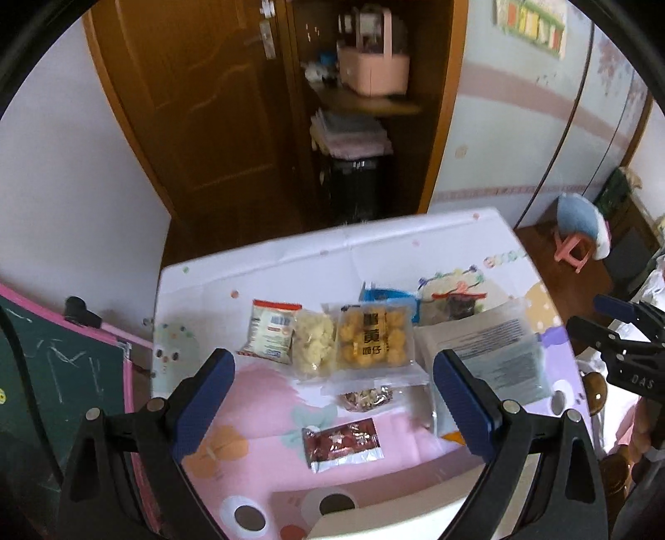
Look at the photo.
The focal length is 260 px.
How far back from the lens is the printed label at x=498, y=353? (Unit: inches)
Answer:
~9.0 in.
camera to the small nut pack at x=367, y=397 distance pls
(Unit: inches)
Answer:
~10.1 in.
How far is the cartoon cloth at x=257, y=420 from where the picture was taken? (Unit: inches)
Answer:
~10.7 in.
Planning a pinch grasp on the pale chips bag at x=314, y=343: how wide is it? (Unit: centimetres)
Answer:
~5.0 cm.
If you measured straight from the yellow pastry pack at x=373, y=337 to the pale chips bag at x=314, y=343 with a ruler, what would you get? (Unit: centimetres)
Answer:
~6.6 cm.
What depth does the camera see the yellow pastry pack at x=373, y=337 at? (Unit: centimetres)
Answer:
~26.4 cm.
